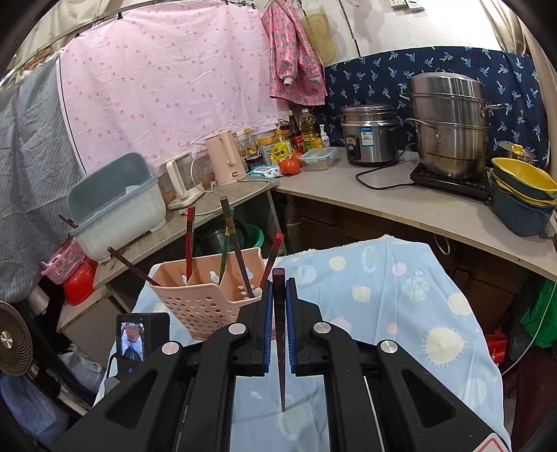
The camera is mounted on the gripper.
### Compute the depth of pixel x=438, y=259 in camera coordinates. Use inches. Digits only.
19.6

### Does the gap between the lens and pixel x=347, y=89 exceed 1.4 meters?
no

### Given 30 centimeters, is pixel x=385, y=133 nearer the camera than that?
no

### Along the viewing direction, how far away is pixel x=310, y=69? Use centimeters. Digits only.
93.0

